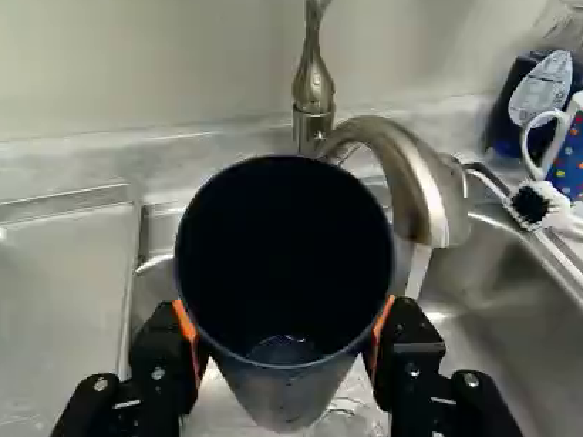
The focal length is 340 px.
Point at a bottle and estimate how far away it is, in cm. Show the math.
Position in the image: (548, 73)
Endpoints: (515, 59), (576, 90)
Apparent size = √((576 − 515)² + (90 − 59)²) = 68 px
Real size ≈ 8.8 cm
Distance = focal length × real size / apparent size = 340 × 8.8 / 68 = 44.0 cm
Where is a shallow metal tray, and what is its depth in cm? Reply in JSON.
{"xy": [17, 312], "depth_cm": 37.7}
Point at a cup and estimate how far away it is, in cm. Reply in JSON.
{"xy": [286, 248], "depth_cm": 18.1}
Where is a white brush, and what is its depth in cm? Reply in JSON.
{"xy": [535, 205], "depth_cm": 44.2}
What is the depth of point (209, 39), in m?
0.41
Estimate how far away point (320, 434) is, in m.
0.49
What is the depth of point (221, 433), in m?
0.49
